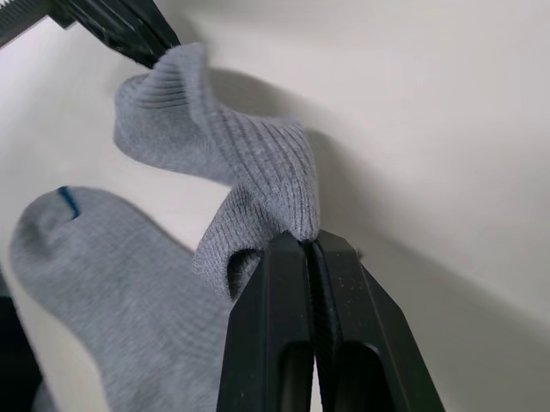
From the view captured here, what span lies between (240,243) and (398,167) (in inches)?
2.43

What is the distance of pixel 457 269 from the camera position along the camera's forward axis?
0.105 meters

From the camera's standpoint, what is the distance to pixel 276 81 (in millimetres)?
156

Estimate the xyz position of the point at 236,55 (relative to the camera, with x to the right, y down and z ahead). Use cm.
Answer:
(-1.9, -7.7, 17.3)

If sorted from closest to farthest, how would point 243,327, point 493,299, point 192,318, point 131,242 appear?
point 243,327, point 493,299, point 192,318, point 131,242

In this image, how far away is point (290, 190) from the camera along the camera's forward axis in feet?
0.297

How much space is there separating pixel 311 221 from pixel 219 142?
0.116 feet

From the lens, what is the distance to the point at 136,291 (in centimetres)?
16.7

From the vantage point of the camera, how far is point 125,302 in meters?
0.168

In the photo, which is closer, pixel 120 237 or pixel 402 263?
pixel 402 263

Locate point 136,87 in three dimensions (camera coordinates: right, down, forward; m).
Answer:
(-0.068, -0.058, 0.165)

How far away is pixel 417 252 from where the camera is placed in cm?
11.0

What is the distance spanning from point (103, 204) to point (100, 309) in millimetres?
59

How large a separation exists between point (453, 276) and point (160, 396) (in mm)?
124

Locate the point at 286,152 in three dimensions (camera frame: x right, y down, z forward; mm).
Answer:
(4, -15, 96)

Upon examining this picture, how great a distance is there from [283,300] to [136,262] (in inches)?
5.17

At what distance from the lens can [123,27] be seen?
0.166 m

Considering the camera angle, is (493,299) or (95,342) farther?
(95,342)

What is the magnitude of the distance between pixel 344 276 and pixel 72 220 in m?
0.192

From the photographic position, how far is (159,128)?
0.161 meters

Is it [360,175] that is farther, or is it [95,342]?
[95,342]

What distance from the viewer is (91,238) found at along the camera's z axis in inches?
7.44

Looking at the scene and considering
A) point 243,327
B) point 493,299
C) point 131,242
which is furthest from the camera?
point 131,242
